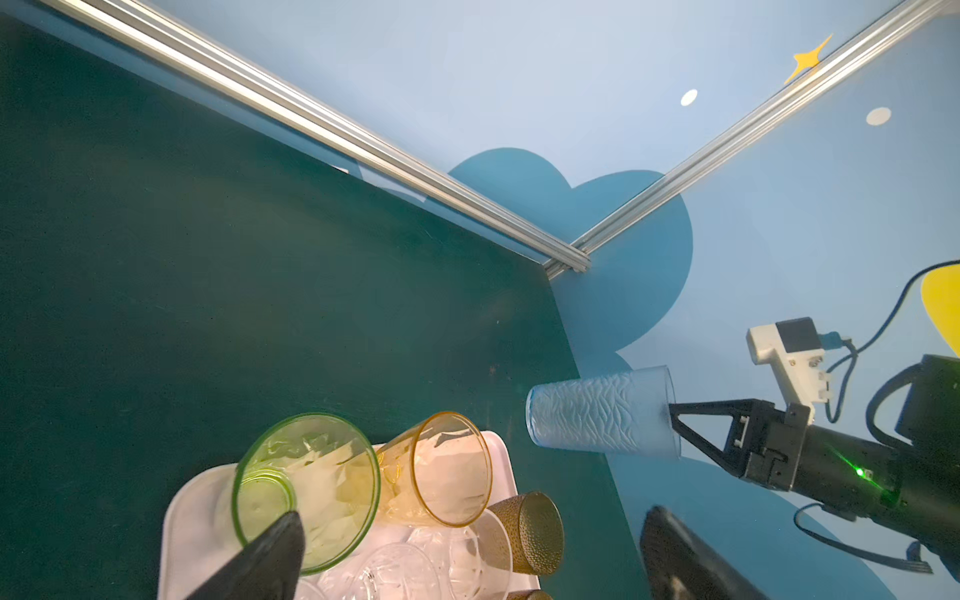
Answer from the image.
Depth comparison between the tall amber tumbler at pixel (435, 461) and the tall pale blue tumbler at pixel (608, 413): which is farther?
the tall pale blue tumbler

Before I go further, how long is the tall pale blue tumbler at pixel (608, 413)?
152 mm

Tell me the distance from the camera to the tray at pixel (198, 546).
249 mm

